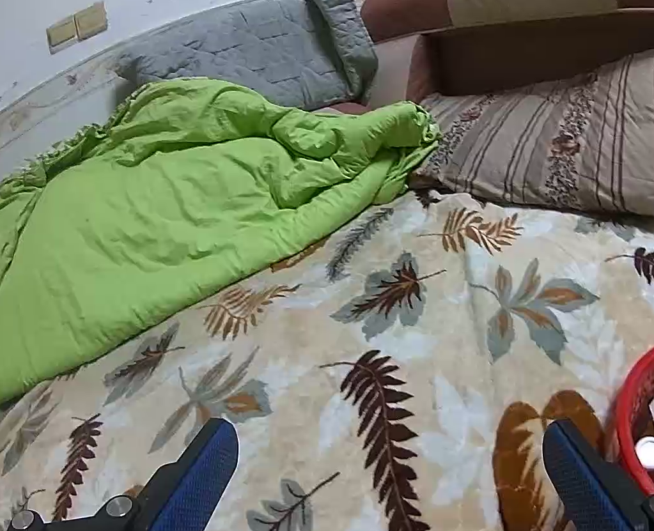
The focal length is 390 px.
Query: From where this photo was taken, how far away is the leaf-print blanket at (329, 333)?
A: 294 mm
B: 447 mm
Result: B
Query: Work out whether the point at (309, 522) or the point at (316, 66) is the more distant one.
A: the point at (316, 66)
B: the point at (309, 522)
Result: A
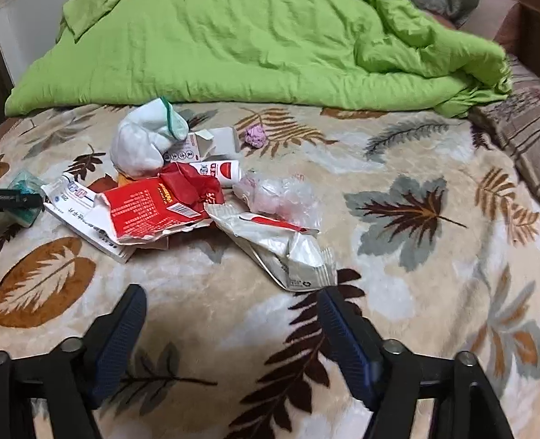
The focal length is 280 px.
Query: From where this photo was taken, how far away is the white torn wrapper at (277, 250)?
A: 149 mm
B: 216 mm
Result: B
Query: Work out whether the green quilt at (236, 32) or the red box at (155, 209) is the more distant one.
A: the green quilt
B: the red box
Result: A
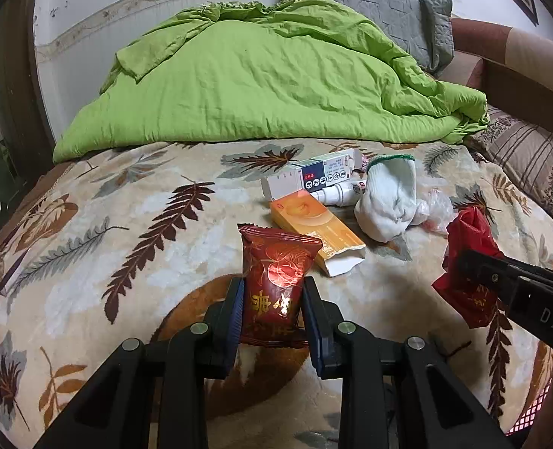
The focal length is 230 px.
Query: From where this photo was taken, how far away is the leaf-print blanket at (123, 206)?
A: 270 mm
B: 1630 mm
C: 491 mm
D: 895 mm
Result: A
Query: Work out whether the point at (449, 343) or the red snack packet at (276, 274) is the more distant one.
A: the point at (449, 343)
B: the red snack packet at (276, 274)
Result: A
